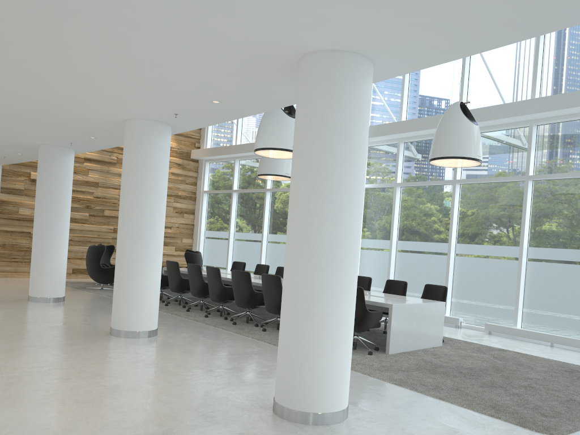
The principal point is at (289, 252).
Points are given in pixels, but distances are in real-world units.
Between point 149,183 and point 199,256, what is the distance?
6.19 meters

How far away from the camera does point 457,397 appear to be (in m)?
5.26

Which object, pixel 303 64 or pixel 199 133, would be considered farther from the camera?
pixel 199 133

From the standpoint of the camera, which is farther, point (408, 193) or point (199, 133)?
point (199, 133)

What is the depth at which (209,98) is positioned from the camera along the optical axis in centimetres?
583

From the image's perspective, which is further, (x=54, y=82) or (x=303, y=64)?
(x=54, y=82)

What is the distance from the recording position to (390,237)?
12.3 metres

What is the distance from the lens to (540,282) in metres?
9.74

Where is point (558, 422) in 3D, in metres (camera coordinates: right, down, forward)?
(2.50, 1.59, 4.69)

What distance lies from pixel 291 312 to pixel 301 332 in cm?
18

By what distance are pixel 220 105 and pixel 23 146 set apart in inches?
247

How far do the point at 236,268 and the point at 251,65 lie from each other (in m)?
8.72

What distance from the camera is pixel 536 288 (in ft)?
32.1

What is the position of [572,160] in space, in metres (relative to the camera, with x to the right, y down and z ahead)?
(5.28, -1.72, 9.40)

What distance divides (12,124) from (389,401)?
7298mm

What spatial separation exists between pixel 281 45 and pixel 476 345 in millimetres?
6443

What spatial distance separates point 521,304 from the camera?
9932 millimetres

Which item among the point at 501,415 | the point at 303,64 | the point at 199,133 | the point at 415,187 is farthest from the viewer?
the point at 199,133

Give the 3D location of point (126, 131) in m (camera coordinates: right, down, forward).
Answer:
(-2.33, -1.72, 7.17)

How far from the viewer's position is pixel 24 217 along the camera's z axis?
14.2 m

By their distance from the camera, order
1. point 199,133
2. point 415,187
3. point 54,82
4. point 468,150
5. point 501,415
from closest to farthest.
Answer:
point 501,415, point 54,82, point 468,150, point 415,187, point 199,133

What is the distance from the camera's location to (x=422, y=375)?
6.15 m

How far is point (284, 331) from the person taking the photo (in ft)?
14.1
